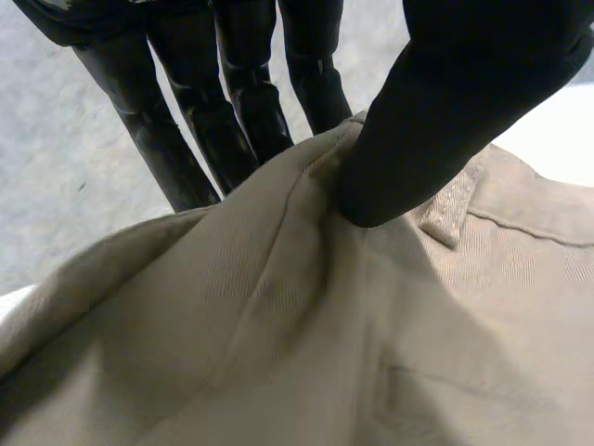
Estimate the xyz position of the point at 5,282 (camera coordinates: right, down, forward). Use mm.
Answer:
(-385, 75, 474)

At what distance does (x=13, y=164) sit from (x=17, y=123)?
5.2cm

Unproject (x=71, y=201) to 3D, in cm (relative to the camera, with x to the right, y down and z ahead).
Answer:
(-30.6, -3.4, 48.7)

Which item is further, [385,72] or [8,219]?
[385,72]

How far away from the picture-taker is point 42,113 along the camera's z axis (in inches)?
17.92

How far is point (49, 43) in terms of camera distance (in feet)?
1.46

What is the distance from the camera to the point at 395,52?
2.097 feet

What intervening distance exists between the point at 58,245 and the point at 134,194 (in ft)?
0.39

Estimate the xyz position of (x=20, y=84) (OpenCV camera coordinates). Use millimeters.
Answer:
(-338, -173, 441)

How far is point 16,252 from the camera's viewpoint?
0.47 metres

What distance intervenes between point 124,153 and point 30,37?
165 mm

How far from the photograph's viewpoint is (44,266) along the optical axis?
49.0 centimetres

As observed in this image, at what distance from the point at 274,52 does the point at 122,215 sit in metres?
0.33

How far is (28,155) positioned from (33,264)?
0.14 m

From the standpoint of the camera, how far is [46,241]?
0.48m

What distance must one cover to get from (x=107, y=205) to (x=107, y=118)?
118 millimetres

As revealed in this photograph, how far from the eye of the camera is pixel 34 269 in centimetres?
48.6

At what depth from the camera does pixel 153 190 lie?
1.731 ft

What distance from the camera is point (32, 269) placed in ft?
1.59
